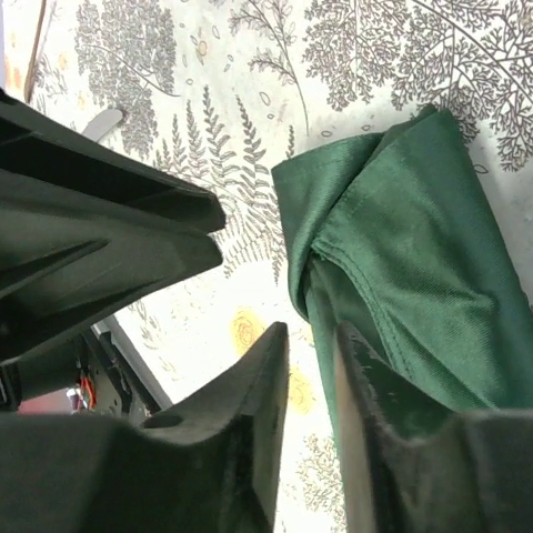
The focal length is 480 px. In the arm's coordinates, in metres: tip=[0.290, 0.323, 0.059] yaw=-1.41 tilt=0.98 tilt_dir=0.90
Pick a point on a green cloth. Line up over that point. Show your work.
Green cloth: at (401, 269)
Where the gripper would land: (382, 307)
Error right in the image ≈ 0.008 m
Error up in the image ≈ 0.015 m
Image right, in the arm's axes = (cos(yaw), sin(yaw)) = (cos(-1.41), sin(-1.41)) = (0.160, -0.987)
Image up, in the arm's axes = (-sin(yaw), cos(yaw)) = (0.987, 0.160)
Move = error right * image right + error up * image up = 0.008 * (0.160, -0.987) + 0.015 * (0.987, 0.160) = (0.016, -0.005) m
New position = tip + move = (0.290, 0.323) + (0.016, -0.005) = (0.306, 0.318) m
Distance to move = sqrt(0.016^2 + (-0.005)^2) = 0.017 m
Lined up already (within 0.02 m)? 0.017 < 0.02, so yes
